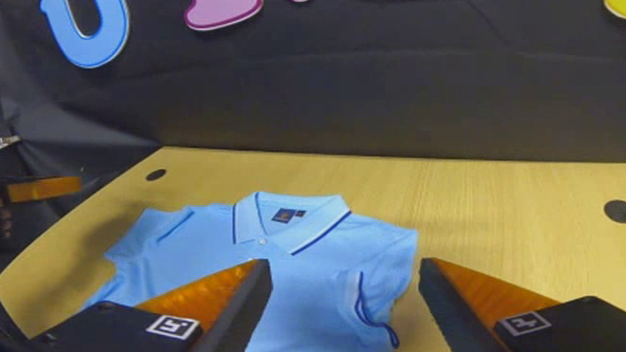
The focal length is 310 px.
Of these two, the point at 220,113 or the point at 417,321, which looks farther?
the point at 220,113

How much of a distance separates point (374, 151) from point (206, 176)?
34.5 centimetres

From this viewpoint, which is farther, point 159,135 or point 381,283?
point 159,135

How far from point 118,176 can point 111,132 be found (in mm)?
136

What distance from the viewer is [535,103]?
1.125ft

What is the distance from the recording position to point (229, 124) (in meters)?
0.574

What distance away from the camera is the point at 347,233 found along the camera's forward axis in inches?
14.95

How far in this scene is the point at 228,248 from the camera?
1.303ft

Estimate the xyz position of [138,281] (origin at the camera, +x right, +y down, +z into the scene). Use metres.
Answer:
(-0.247, 0.173, 0.356)

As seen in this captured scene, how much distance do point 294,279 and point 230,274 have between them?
21.3 centimetres

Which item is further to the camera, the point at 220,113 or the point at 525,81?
the point at 220,113

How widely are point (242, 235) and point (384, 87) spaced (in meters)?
0.314

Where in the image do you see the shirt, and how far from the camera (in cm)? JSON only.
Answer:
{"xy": [302, 328], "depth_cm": 27.5}

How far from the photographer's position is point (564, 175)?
0.371 metres

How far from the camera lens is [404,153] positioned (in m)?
0.506

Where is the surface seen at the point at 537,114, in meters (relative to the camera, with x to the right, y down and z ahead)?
(0.334, -0.097, 0.354)

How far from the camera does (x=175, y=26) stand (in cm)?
38.2

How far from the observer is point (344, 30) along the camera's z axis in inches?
13.86

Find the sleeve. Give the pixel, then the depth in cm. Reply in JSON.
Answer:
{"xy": [382, 281], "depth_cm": 30.8}
